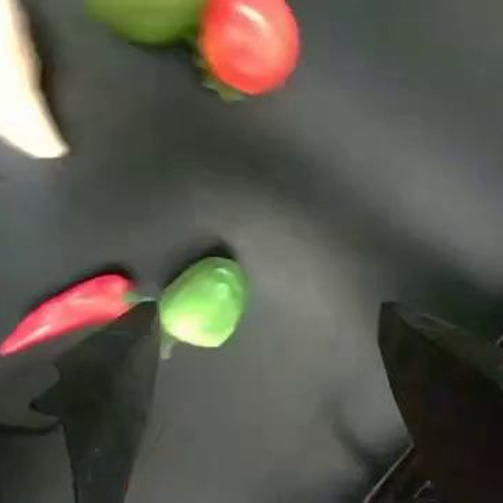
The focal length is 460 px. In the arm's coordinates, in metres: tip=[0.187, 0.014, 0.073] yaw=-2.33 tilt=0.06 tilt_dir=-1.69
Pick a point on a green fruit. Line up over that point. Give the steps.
Green fruit: at (204, 298)
Spot straight below the gripper: (254, 232)
Offset right in the picture ≈ -0.020 m
Offset up in the picture ≈ -0.018 m
Picture right, in the arm's axes = (cos(yaw), sin(yaw)) = (cos(-2.33), sin(-2.33)) = (-0.688, -0.725)
Picture up, in the arm's axes = (-sin(yaw), cos(yaw)) = (0.725, -0.688)
Move = offset right × picture right + offset up × picture up = -0.020 × (-0.688, -0.725) + (-0.018) × (0.725, -0.688) = (0.001, 0.027) m
Goal = tip + move = (0.187, 0.014) + (0.001, 0.027) = (0.188, 0.041) m
Distance to move = √(0.001² + 0.027²) = 0.027 m
Lined up already (within 0.02 m)? 0.027 ≥ 0.02, so no
